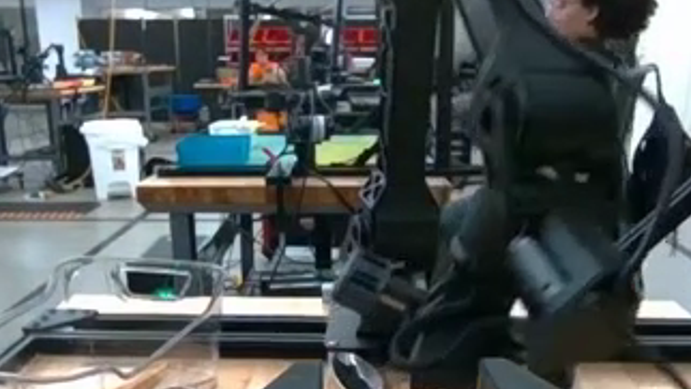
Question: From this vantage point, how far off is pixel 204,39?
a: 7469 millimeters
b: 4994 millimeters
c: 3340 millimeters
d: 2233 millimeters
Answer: b

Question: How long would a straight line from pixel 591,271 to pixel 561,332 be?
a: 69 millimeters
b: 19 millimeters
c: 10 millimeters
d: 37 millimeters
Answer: d

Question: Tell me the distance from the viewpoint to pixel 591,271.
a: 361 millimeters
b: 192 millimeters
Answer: a

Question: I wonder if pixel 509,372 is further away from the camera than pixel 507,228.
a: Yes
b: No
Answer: b

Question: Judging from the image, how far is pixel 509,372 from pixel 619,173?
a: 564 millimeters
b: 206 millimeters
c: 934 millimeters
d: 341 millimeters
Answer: d

